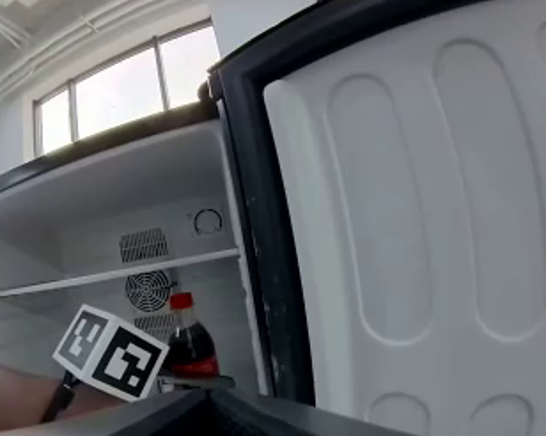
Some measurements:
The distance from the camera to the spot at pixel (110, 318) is 19.4 centimetres.
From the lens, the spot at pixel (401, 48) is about 13.2 centimetres away.
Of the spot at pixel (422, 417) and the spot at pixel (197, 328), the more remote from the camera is the spot at pixel (197, 328).
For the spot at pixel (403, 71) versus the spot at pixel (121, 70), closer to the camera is the spot at pixel (403, 71).
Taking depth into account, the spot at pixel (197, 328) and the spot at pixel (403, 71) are 31.8 centimetres apart.
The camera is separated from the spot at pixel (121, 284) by 40.3 centimetres.
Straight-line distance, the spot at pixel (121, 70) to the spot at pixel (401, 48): 473.2 centimetres.
